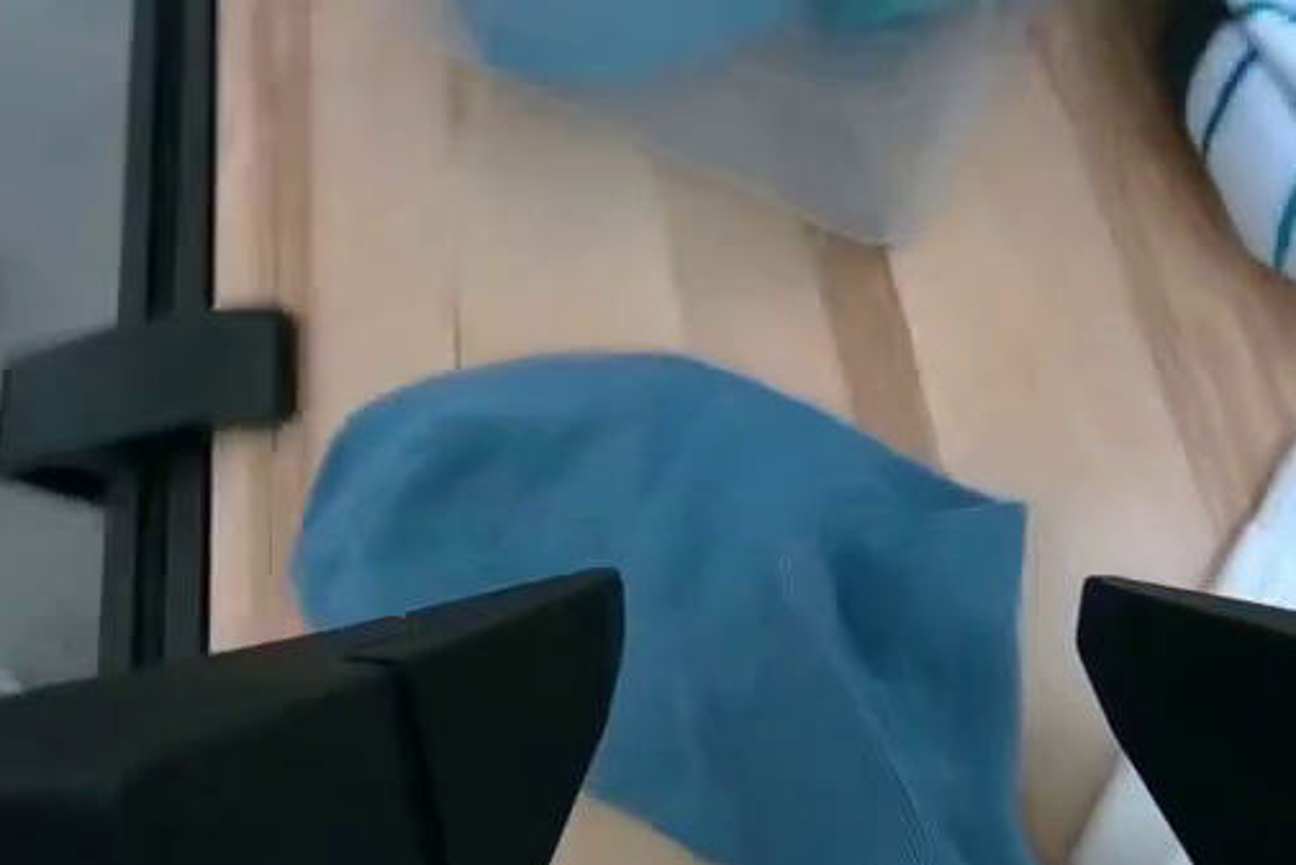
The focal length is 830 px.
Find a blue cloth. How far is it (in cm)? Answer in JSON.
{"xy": [724, 591], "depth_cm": 14.5}
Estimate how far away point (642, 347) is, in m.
0.165
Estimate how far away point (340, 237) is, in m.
0.179
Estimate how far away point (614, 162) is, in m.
0.179
